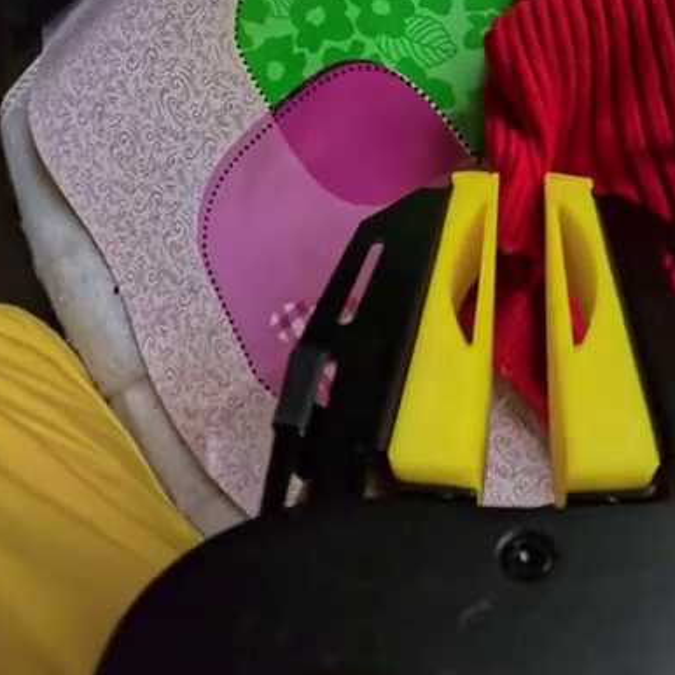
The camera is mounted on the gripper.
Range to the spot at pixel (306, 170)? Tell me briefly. 21.9 cm or so.
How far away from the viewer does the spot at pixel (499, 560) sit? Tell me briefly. About 5.2 cm from the camera.
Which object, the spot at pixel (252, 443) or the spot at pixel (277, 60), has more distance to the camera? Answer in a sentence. The farther one is the spot at pixel (252, 443).
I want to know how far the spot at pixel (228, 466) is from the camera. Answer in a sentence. That's 26.4 cm.
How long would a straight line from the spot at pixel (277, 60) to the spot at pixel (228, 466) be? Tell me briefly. Around 20.1 cm, point to point.
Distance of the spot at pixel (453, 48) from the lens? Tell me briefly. Somewhere near 18.5 cm.
